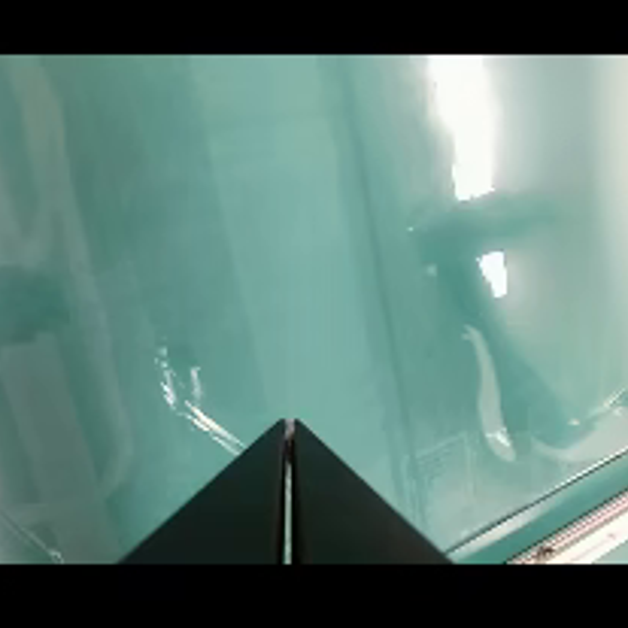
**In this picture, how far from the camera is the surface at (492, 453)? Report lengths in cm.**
Roughly 44.7 cm from the viewpoint.

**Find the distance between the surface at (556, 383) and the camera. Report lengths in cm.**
The camera is 46.6 cm from the surface at (556, 383).

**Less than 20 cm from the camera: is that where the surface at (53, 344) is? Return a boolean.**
False

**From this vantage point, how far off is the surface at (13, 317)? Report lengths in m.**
Maybe 0.305 m.

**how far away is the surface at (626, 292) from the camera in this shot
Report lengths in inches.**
18.7 in, roughly.

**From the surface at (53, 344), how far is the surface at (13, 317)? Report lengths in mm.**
~20 mm

